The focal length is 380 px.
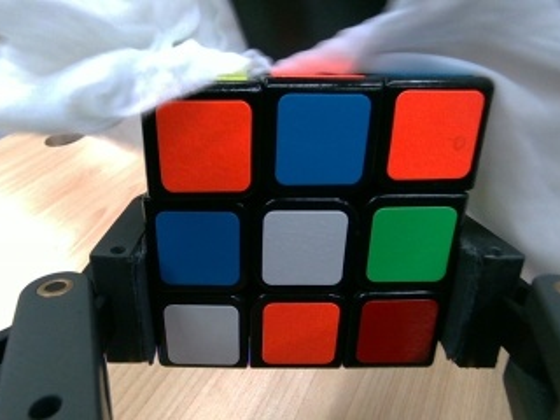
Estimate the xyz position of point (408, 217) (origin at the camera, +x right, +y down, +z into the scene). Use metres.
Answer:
(0.025, 0.002, 0.077)

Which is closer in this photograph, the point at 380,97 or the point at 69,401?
the point at 69,401

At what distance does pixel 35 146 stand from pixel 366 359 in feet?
1.502

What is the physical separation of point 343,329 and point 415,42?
6.1 centimetres

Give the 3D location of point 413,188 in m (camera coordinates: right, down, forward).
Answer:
(0.026, -0.004, 0.076)

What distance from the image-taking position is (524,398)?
68mm

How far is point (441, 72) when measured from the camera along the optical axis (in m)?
0.079

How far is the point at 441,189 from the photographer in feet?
0.251

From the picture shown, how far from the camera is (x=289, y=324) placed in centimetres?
8.2

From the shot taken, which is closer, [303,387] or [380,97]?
[380,97]

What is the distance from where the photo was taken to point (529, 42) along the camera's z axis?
76mm

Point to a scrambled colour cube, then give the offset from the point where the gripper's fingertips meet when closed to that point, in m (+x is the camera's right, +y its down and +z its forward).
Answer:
(308, 233), offset (0.006, 0.003, -0.036)

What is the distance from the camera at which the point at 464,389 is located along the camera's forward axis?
18.0 cm

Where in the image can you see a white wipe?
(93, 60)

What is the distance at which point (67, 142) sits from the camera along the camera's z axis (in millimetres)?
414

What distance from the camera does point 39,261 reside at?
26.1 cm

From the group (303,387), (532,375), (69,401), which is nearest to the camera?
(69,401)

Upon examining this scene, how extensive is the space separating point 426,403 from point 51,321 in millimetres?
171

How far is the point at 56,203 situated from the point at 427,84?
1.093 ft
